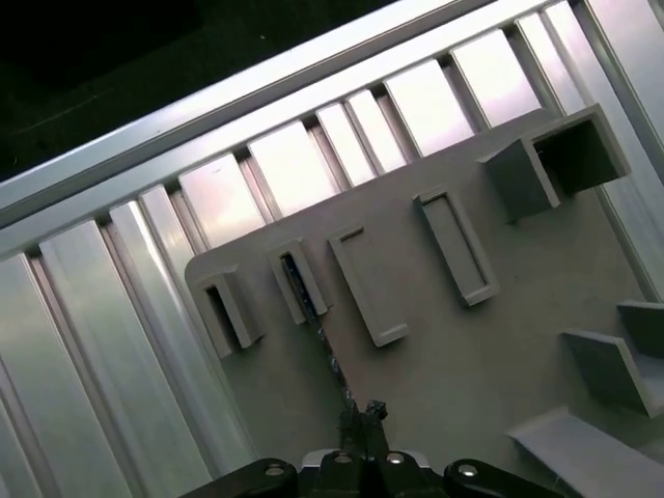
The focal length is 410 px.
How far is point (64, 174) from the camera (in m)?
0.21
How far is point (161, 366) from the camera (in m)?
0.21
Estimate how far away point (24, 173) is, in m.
0.21
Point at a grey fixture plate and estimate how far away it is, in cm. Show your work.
Location: (473, 370)
Edge pixels: (246, 421), (625, 259)
Size in pixels = √((625 - 246)² + (421 - 259)²) = 412 px
Real size ≈ 20.6 cm
Distance from the camera = focal length × real size / size in pixels = 410 × 20.6 / 412 = 20.5 cm
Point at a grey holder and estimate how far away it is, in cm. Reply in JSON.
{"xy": [573, 155], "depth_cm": 19.0}
